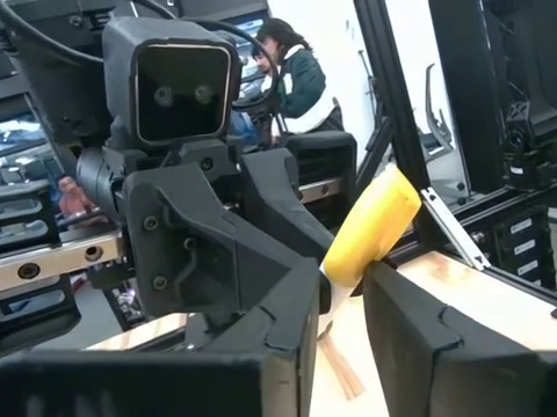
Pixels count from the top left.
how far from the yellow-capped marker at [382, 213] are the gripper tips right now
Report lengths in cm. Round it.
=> roughly 3 centimeters
